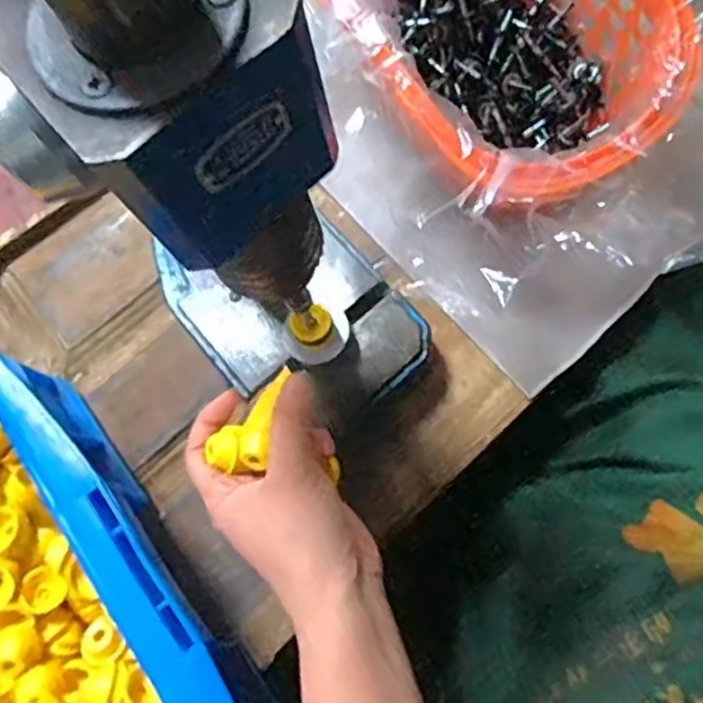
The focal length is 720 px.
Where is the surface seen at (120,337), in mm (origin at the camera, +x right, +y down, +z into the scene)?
(-171, -15, 553)

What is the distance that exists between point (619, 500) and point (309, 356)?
0.798ft

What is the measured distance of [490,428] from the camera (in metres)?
0.51

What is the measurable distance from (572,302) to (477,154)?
0.15m

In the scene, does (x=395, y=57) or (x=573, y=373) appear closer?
(x=395, y=57)

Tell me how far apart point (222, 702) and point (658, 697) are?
0.20 meters

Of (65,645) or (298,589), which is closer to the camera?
(298,589)

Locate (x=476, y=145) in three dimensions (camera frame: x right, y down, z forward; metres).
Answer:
(0.073, -0.121, 0.400)

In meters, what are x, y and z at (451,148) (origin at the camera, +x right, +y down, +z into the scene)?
(0.060, -0.120, 0.403)

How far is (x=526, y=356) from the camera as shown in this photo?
508 millimetres

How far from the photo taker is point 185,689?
1.221 ft

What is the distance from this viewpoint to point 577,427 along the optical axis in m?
0.54

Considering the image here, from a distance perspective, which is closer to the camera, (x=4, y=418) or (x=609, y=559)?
(x=4, y=418)

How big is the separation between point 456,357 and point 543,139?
0.17 metres

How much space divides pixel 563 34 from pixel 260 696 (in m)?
0.49

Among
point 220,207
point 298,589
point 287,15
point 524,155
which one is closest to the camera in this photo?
point 287,15

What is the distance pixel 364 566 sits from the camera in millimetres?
374

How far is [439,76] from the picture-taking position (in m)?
0.51

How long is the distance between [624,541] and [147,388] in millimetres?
341

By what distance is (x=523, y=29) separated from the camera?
1.664 feet

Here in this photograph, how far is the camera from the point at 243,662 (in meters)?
0.48

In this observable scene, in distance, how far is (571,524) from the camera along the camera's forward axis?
50.3 cm

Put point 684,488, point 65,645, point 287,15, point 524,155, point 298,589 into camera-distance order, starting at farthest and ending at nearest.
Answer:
point 684,488
point 65,645
point 524,155
point 298,589
point 287,15
